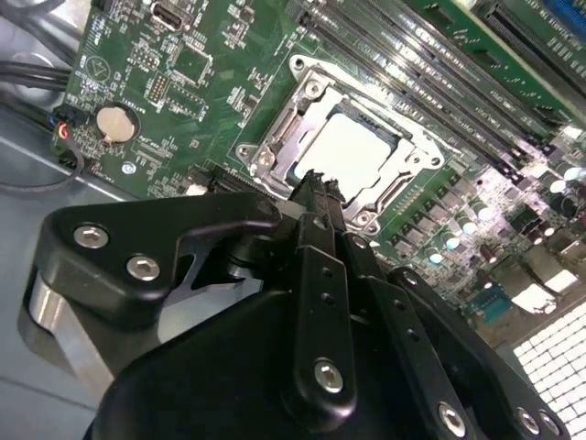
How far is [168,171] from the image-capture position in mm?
214

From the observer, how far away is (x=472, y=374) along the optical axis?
9.0 cm

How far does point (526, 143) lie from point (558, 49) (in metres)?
0.046

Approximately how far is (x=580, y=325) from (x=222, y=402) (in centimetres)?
23.5

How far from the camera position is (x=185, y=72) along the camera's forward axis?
184 mm

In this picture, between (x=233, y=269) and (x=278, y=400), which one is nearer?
(x=278, y=400)

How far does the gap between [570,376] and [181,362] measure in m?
0.232

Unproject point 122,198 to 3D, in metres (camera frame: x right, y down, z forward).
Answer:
(-0.102, -0.012, 0.219)

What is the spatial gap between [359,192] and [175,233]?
144 millimetres

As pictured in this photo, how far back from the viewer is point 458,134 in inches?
7.72

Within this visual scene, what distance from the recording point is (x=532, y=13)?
166mm

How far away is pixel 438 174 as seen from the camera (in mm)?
211

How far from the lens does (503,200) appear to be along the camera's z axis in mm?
219

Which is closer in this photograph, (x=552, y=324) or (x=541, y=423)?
(x=541, y=423)

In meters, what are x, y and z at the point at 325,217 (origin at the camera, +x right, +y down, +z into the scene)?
(0.012, 0.000, 0.129)

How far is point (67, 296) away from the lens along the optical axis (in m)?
0.068

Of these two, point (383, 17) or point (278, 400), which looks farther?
point (383, 17)

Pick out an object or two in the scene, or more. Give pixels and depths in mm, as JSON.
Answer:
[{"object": "cpu cover", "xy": [307, 115], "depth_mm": 187}]
